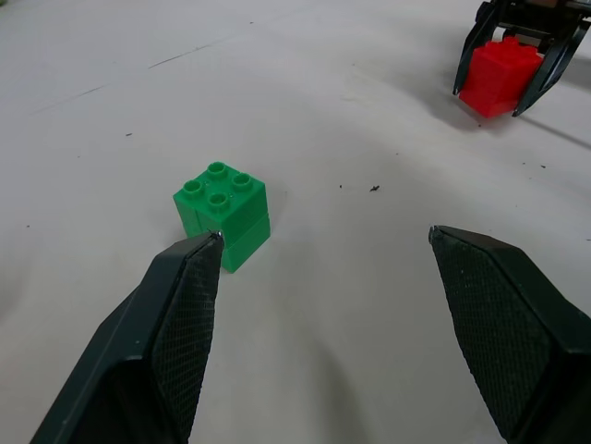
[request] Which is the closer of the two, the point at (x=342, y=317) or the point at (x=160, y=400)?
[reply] The point at (x=160, y=400)
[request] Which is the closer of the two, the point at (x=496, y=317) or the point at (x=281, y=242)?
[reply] The point at (x=496, y=317)
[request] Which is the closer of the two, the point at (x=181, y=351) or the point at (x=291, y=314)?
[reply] The point at (x=181, y=351)
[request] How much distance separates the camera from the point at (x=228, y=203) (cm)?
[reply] 16.7 centimeters
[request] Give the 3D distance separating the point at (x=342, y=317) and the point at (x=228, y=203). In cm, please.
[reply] 7.2 centimeters
